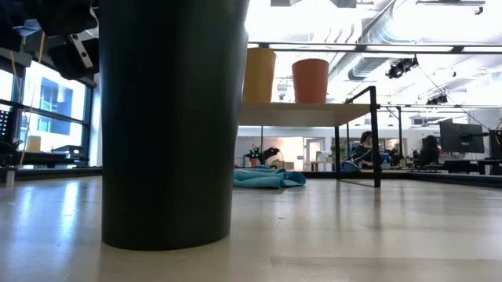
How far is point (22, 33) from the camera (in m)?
0.334
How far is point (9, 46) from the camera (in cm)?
34.4
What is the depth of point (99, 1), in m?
0.335
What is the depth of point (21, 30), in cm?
32.2
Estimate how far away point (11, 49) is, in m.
0.347
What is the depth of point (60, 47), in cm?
29.9
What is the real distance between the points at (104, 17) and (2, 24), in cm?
11.5
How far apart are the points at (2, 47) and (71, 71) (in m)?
0.138
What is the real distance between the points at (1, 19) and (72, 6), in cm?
12.0
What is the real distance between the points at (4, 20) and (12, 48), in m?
0.051
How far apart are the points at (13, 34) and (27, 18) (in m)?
0.096
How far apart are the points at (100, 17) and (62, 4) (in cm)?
9.7
